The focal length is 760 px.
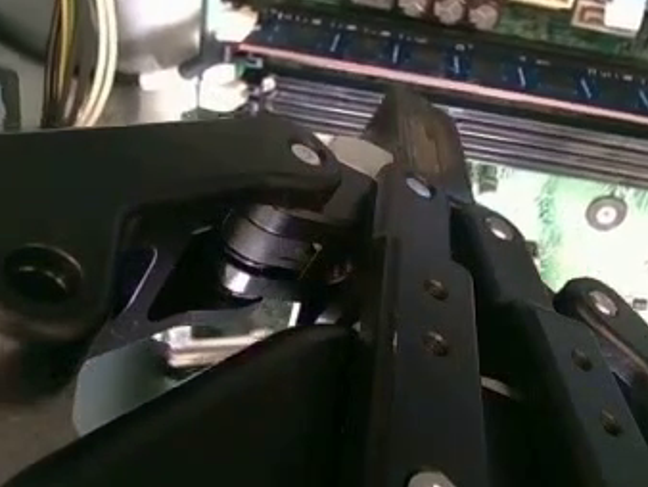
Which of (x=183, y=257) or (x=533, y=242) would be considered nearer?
(x=183, y=257)

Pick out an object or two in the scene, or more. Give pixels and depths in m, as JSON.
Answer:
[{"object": "ram", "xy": [541, 71], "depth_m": 0.181}]

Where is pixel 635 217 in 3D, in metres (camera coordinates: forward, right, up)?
(0.222, 0.094, 0.008)

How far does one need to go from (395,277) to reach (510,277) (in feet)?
0.085

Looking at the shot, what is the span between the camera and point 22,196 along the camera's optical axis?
79mm

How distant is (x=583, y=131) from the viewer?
0.663ft

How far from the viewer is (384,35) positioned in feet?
0.610

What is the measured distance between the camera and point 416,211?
11.2 centimetres

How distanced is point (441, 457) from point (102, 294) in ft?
0.113

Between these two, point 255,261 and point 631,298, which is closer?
point 255,261

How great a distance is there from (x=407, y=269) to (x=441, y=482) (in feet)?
0.106

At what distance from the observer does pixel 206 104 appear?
0.664 ft

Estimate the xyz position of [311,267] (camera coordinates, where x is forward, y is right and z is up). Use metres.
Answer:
(0.113, -0.002, -0.003)

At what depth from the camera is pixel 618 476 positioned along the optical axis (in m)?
0.075

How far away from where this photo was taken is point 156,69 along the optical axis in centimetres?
21.4

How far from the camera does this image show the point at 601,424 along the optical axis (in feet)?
0.269
